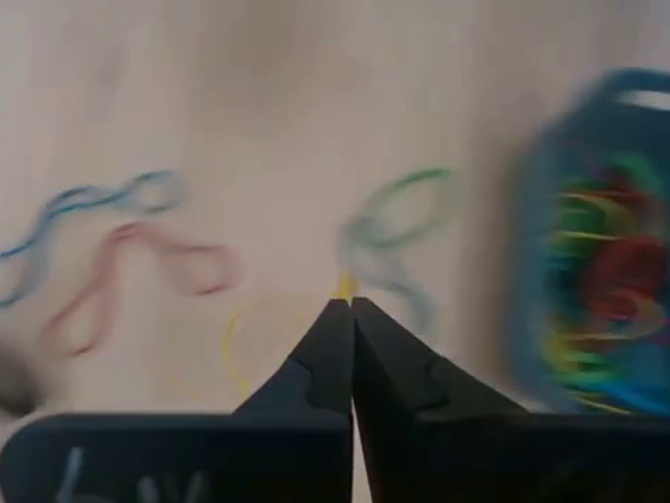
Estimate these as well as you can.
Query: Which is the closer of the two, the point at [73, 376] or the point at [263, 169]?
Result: the point at [73, 376]
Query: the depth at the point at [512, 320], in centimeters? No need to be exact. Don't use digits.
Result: thirty centimetres
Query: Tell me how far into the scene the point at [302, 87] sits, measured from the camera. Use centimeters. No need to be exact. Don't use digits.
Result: thirty centimetres
